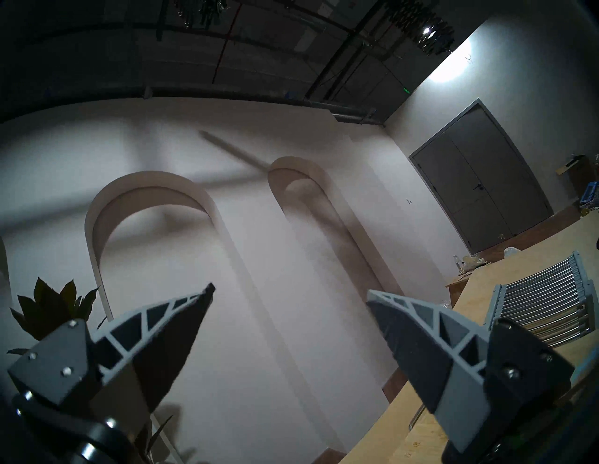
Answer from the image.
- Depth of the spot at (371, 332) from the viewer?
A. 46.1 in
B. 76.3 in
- B
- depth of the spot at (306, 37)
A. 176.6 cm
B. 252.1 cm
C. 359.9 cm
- C
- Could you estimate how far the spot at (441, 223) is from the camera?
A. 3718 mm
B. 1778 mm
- A
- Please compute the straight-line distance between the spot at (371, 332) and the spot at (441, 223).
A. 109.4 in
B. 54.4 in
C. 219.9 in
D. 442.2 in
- A
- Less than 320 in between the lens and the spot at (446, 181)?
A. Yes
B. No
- A
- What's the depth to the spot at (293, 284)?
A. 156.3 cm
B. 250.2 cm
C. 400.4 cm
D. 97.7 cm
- A
